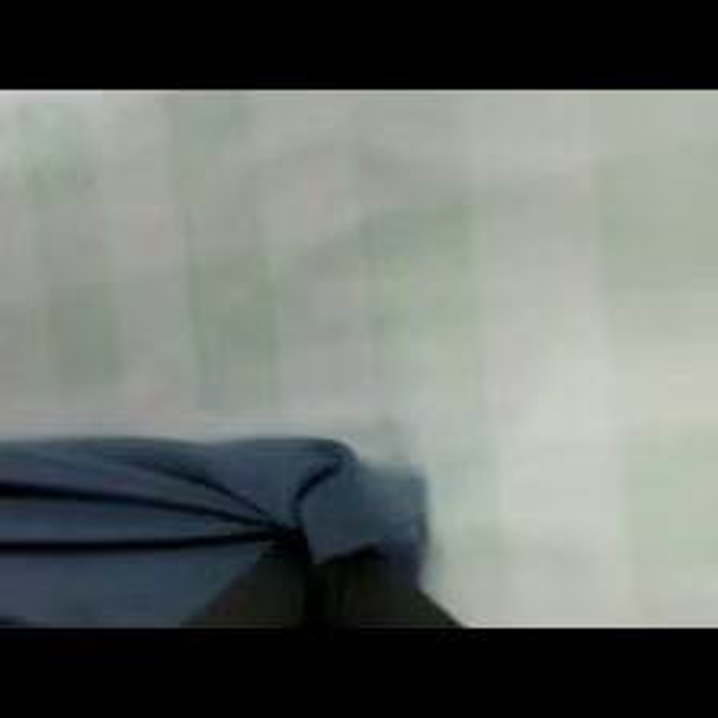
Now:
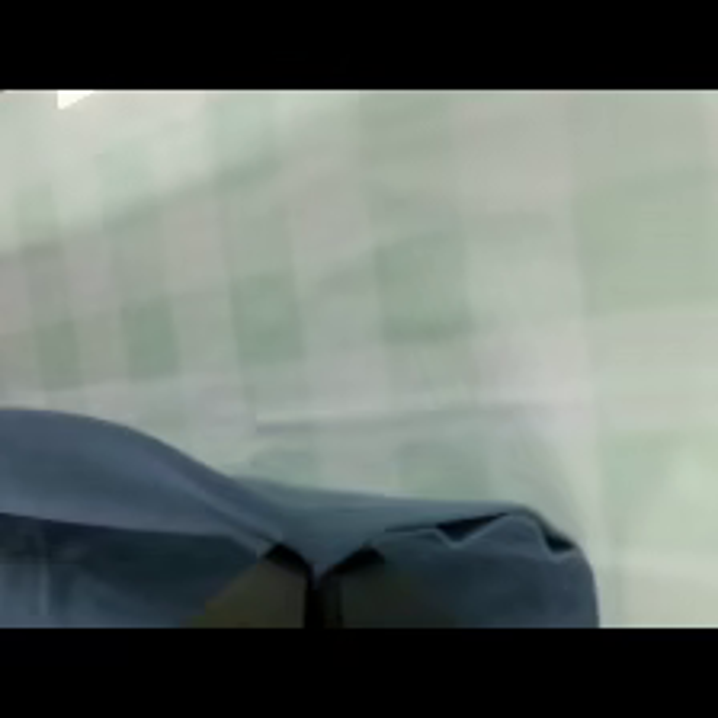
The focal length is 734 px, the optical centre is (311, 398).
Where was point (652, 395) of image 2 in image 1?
[671, 386]
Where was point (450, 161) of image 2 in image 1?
[444, 143]
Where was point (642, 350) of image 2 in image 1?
[660, 339]
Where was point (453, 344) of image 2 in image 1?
[448, 339]
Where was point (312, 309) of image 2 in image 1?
[282, 305]
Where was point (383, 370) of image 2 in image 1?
[365, 370]
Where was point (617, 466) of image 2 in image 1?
[633, 463]
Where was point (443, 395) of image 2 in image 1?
[436, 395]
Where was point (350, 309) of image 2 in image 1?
[328, 304]
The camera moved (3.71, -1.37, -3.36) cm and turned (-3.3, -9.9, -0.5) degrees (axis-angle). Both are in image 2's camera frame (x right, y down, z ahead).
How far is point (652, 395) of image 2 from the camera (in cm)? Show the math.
Match in image 1: (671, 386)
Lens distortion: small
With the camera's turn undone = (671, 386) rotated by (3.3, 9.9, 0.5) degrees = (846, 344)
Disparity in x = 846 - 652 = 194 px
Pixels from centre = 846 - 311 = 535 px
Depth = (focal length * move right - pixels from centre * move ahead) / disparity = (734 * 3.71 - 535 * (-3.36)) / 194 = (2723.14 - (-1797.6)) / 194 = 4520.74 / 194 = 23.3 cm
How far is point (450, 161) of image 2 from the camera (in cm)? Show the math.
Match in image 1: (444, 143)
Lens distortion: small
With the camera's turn undone = (444, 143) rotated by (3.3, 9.9, 0.5) degrees = (588, 82)
Disparity in x = 588 - 450 = 138 px
Pixels from centre = 588 - 311 = 277 px
Depth = (focal length * move right - pixels from centre * move ahead) / disparity = (734 * 3.71 - 277 * (-3.36)) / 138 = (2723.14 - (-930.72)) / 138 = 3653.86 / 138 = 26.5 cm
